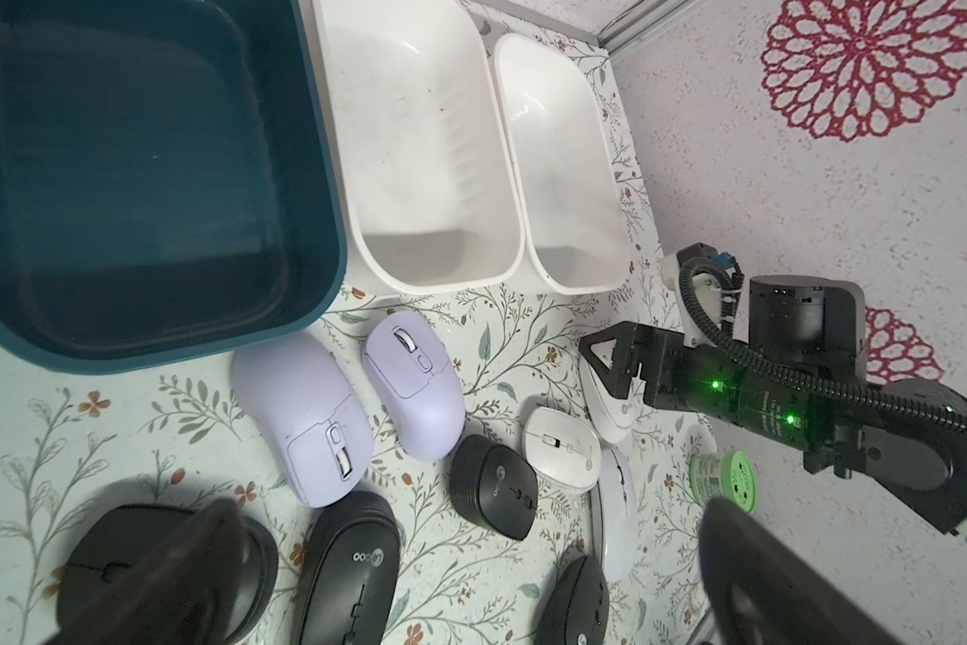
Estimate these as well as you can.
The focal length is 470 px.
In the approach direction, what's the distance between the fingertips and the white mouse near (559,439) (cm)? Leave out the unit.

25.2

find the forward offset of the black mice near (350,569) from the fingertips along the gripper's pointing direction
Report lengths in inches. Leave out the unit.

4.3

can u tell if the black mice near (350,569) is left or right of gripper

left

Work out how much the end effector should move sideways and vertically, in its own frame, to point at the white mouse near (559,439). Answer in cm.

right 7.5 / down 24.8

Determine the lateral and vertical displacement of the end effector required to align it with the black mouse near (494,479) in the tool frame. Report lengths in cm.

right 1.2 / down 22.1

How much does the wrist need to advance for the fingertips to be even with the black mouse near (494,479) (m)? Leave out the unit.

0.189

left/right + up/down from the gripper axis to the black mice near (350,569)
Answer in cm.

left 7.6 / down 19.5

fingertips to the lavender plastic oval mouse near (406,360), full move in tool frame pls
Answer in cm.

left 5.3 / down 12.9 / forward 21.1

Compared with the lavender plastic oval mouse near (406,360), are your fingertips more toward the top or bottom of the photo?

bottom

